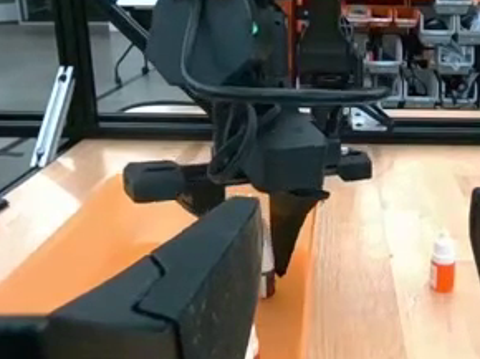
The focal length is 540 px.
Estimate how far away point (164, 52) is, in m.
0.300
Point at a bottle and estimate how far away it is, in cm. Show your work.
Position in the image: (444, 257)
Endpoints: (441, 292), (446, 232)
Size in the image = sqrt((446 - 441)**2 + (292 - 232)**2) = 60 px
Actual size ~ 4.6 cm
Depth = focal length * actual size / size in the image = 540 * 4.6 / 60 = 41.4 cm
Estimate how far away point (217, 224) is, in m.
0.086
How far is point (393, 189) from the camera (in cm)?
61.2
